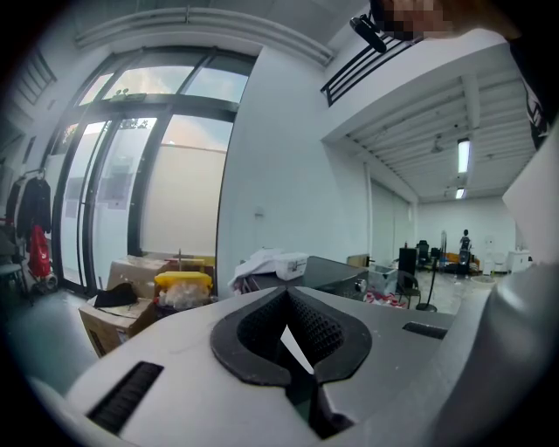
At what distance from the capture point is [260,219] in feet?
4.243

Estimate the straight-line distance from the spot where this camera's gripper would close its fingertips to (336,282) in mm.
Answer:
470

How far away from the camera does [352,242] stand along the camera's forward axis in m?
1.886

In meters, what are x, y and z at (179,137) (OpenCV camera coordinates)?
(-1.260, -1.042, 1.202)

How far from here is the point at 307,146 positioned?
5.189ft

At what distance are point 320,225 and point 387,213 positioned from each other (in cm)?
254.2

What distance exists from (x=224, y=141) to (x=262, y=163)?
26.53 inches

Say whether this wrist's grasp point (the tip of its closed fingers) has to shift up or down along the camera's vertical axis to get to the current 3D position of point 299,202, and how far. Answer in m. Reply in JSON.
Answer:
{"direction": "up", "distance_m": 0.290}

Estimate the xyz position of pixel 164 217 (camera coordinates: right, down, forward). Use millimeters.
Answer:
(-1274, -53, 1148)

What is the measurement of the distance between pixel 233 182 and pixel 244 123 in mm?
712

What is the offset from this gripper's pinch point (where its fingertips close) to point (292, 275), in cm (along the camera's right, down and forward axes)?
(3.0, 16.4, 41.2)

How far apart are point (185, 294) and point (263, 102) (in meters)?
2.128

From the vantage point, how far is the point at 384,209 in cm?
280.7

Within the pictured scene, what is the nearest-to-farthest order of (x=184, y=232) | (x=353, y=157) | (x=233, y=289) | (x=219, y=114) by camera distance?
(x=233, y=289)
(x=184, y=232)
(x=219, y=114)
(x=353, y=157)

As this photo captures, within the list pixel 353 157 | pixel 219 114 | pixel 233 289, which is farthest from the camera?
pixel 353 157

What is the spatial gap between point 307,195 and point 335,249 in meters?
0.825

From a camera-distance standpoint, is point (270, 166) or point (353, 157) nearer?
point (270, 166)

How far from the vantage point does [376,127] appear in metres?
1.476

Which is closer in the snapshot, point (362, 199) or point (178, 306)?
point (178, 306)

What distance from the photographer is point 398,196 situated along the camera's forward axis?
3340 mm

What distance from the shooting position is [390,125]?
53.59 inches

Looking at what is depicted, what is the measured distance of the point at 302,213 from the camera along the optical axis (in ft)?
4.932

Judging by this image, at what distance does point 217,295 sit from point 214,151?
1600 millimetres

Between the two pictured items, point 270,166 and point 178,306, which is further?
point 270,166

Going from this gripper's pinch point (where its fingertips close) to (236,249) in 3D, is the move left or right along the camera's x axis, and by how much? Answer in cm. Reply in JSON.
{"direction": "left", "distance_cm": 44.3}

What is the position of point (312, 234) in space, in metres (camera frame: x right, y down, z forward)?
(0.351, 0.140, 1.555)

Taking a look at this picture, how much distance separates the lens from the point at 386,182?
2694 millimetres
